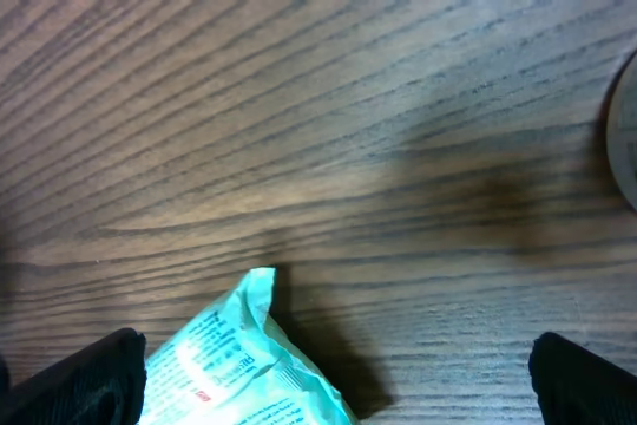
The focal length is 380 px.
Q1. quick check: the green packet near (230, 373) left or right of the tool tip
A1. For the green packet near (230, 373), it's left.

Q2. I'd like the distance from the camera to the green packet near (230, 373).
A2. Looks like 131 millimetres.

